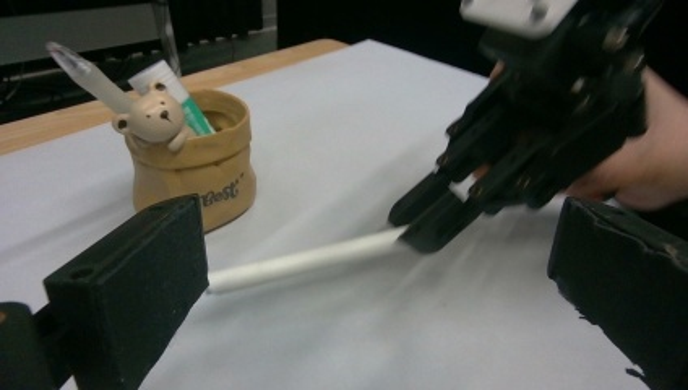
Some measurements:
Q1. distance camera the stick seen at (299, 262)
Measure in centimetres.
A1. 18.6

Q2. Distance from camera: which is greater, the tan pouch seen at (195, 163) or the spot at pixel (114, 190)?
A2. spot at pixel (114, 190)

Q3. What's the depth to the spot at pixel (67, 82)? Measure in centimetres.
A3. 165.8

Q4. I want to know how far the spot at pixel (210, 346) is from the camera. Measure in centimetres.
A4. 19.0

